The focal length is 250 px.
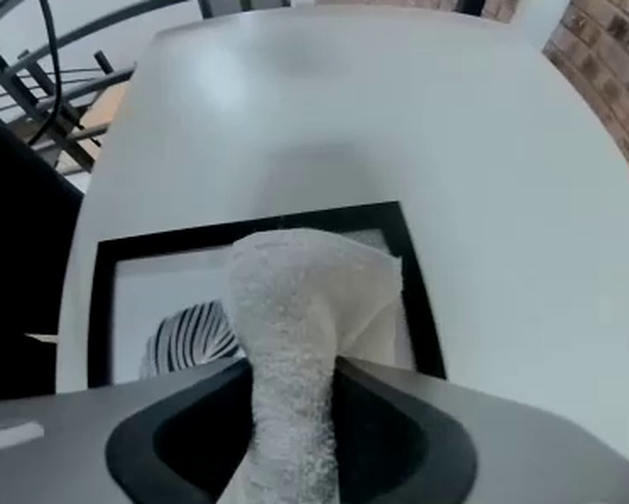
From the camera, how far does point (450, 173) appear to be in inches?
6.72

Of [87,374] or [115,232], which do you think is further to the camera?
[115,232]

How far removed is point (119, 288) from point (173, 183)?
0.085m

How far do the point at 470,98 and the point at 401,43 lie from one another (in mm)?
112

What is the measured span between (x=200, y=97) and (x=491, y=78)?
310 mm

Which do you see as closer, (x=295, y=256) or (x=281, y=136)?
(x=295, y=256)

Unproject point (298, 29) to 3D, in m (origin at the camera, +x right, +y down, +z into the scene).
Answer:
(-0.017, -0.270, 0.247)

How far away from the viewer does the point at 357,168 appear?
172 millimetres

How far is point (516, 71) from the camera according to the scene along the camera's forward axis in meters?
0.226

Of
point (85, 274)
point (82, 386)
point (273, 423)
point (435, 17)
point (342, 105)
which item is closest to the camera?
point (273, 423)

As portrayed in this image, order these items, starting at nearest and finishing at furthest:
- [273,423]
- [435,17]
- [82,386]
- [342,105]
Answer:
[273,423], [82,386], [342,105], [435,17]

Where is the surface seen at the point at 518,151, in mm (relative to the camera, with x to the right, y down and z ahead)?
(178, -84, 180)

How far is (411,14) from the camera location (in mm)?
269

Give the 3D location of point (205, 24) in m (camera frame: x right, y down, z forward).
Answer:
(-0.153, -0.324, 0.266)

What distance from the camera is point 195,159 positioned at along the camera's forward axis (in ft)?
0.583

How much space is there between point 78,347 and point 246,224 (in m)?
0.146

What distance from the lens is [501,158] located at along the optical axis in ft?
0.579

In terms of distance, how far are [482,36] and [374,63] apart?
0.215 m

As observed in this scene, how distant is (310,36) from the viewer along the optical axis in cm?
23.9

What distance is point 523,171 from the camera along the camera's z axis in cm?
17.3

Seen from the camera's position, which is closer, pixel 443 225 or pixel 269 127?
pixel 443 225

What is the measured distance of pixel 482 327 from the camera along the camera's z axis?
0.443 feet

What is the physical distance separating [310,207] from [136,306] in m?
0.130
